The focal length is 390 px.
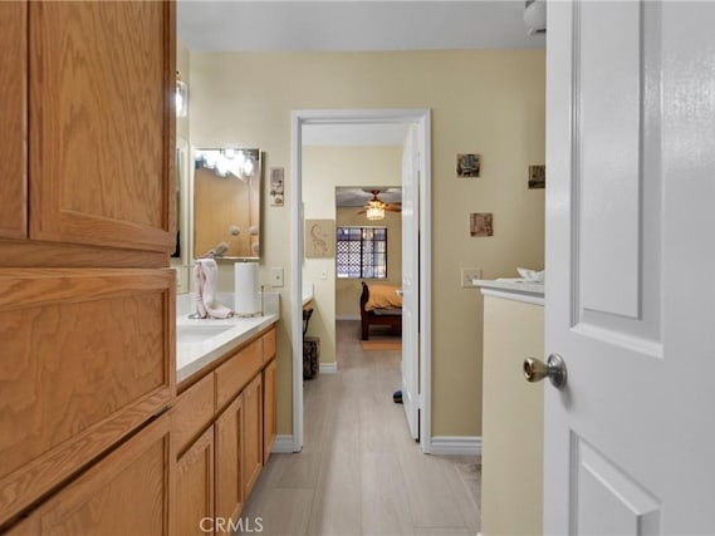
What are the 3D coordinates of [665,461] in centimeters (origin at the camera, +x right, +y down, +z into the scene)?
(39, 25, 51)

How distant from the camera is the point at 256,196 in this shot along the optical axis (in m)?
2.48

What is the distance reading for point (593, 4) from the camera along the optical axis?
678 millimetres

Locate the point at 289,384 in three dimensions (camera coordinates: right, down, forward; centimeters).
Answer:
(-44, 76, 248)

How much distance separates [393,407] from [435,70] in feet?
8.46

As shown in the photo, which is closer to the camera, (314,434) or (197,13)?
(197,13)

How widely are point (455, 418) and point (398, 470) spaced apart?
0.51m

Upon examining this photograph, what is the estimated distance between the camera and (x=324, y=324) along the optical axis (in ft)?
14.5

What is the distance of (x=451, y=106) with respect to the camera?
251 cm

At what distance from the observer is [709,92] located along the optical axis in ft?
1.47

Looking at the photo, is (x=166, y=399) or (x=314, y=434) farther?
(x=314, y=434)

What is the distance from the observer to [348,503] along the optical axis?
1.93 metres

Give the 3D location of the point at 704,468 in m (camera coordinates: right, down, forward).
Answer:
(0.39, 0.23, 0.45)

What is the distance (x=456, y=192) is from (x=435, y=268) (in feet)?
1.66

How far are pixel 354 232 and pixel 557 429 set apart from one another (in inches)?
343

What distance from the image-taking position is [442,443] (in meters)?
2.48

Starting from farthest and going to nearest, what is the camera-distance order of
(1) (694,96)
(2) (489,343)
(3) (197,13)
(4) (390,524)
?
1. (3) (197,13)
2. (4) (390,524)
3. (2) (489,343)
4. (1) (694,96)

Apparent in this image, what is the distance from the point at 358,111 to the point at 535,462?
6.99ft

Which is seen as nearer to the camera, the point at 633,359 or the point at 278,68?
the point at 633,359

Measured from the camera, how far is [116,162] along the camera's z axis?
69 cm

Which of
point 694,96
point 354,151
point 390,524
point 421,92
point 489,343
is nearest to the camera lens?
point 694,96

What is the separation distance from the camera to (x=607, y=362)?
0.63m

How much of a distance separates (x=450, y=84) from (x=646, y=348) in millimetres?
2357
